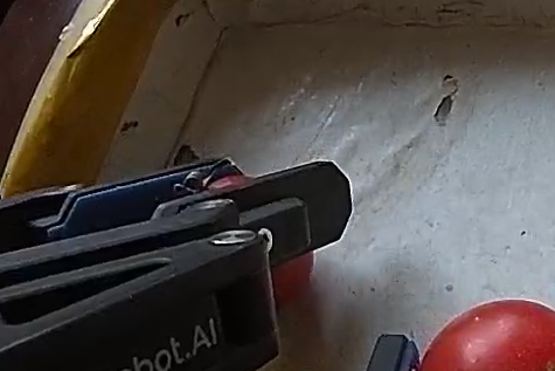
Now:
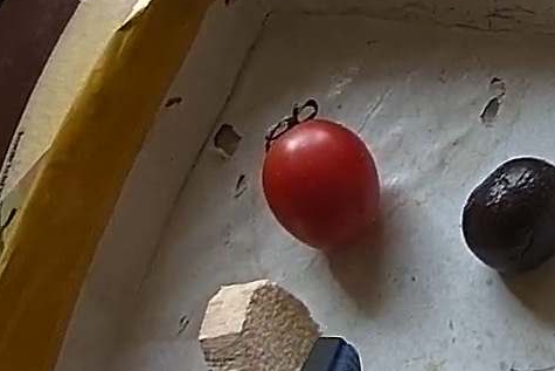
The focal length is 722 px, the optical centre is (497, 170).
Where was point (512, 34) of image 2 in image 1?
[463, 28]
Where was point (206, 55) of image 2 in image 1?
[162, 78]
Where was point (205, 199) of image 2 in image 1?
hidden
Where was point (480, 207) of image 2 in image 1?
moved
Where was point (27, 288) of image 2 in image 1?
out of view
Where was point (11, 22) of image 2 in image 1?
out of view
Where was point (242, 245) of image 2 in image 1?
hidden
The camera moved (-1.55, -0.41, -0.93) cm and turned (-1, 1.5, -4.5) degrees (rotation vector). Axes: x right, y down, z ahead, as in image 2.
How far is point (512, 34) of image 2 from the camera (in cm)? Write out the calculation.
In image 1: (463, 28)
Lens distortion: small
With the camera's turn undone = (463, 28) rotated by (1, -1.5, 4.5) degrees = (456, 12)
Shift in x = 456 - 512 = -56 px
Pixels from centre = 456 - 497 = -41 px
Depth = (focal length * move right - pixels from centre * move ahead) / shift = (722 * (-1.55) - (-41) * (-0.93)) / (-56) = (-1119.1 - 38.13) / (-56) = -1157.23 / (-56) = 20.7 cm
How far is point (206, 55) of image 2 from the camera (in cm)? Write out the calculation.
In image 1: (162, 78)
Lens distortion: too large to triangulate
Depth by eye: about 21.2 cm
